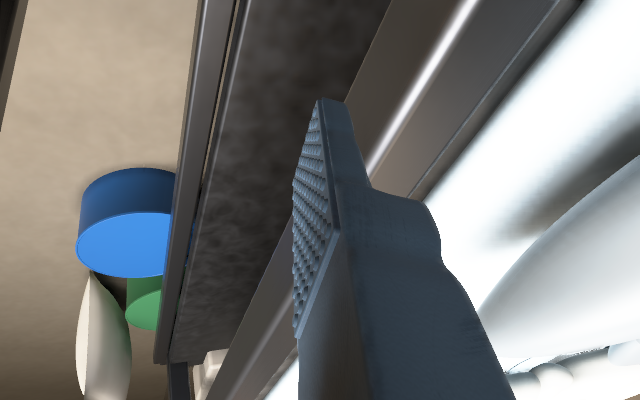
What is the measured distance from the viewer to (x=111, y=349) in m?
1.804

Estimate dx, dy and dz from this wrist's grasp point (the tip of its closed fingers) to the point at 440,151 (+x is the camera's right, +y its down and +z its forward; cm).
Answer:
(6.7, -0.6, 8.2)

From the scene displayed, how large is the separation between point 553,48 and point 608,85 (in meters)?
0.036

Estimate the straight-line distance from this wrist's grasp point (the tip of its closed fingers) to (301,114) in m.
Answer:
0.839

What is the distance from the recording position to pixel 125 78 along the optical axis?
3.983 ft

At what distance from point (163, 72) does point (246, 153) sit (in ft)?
1.378

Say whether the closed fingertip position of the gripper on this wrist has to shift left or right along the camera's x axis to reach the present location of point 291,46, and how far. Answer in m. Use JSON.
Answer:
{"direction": "left", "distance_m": 0.047}

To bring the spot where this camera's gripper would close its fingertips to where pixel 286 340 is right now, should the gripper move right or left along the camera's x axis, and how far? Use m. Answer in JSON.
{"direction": "left", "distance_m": 0.025}

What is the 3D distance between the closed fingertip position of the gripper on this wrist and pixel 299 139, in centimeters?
89.3

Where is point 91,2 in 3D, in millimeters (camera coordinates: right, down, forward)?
(-535, -463, 1032)

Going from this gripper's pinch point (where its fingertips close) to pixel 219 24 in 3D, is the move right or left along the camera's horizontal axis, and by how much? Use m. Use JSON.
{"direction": "left", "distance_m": 0.177}

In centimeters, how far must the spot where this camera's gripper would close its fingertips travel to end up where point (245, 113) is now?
80.9

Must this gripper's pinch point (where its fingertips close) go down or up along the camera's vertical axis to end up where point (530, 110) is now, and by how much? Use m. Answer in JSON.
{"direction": "up", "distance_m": 0.031}

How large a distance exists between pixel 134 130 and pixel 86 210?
323mm

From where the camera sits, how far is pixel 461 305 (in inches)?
2.67

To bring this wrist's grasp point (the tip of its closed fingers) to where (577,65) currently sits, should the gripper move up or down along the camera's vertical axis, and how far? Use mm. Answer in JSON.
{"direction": "up", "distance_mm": 49}

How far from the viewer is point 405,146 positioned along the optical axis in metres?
0.214

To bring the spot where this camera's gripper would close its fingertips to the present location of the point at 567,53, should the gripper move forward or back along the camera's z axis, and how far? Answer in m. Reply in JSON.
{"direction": "forward", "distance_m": 0.081}

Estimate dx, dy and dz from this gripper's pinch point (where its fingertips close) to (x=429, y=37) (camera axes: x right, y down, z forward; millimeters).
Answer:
(49, -45, 31)

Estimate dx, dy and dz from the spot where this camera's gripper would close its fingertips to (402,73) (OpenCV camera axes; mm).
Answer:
(42, -36, 48)
